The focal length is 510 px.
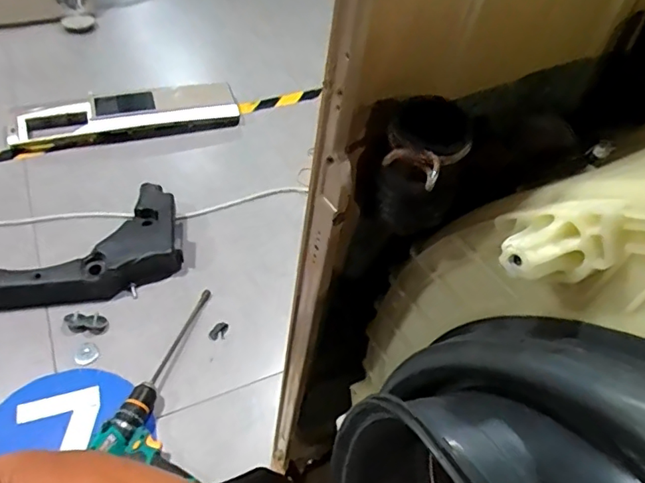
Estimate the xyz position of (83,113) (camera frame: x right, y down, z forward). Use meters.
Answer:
(-0.591, -0.318, 1.229)

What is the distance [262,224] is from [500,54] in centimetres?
76.8

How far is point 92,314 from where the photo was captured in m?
0.940

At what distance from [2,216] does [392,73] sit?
105.6 cm

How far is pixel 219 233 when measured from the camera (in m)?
1.083

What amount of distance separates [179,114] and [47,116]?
1.044ft

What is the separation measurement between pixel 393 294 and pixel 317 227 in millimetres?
110

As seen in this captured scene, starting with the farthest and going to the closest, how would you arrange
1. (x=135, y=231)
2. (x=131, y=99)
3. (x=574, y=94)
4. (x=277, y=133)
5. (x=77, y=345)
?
1. (x=277, y=133)
2. (x=131, y=99)
3. (x=135, y=231)
4. (x=77, y=345)
5. (x=574, y=94)

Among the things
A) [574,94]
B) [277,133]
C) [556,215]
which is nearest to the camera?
[556,215]

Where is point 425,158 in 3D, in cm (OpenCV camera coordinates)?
(5.3, -4.3, 27.3)

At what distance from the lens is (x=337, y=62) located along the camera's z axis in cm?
25.7

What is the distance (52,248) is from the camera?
1.036 meters

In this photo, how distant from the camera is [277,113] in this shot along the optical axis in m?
1.396

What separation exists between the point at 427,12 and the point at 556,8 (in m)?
0.128

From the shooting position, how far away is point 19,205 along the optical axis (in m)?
1.090

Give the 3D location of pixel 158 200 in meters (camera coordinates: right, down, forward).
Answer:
(-0.345, -0.086, 1.055)

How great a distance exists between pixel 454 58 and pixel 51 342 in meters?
0.866

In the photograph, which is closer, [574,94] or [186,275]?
[574,94]

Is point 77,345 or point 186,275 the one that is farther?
point 186,275

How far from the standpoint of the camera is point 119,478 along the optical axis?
0.293 meters

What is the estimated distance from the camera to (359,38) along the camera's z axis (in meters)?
0.250

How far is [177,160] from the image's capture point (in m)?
1.275

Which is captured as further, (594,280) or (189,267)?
(189,267)
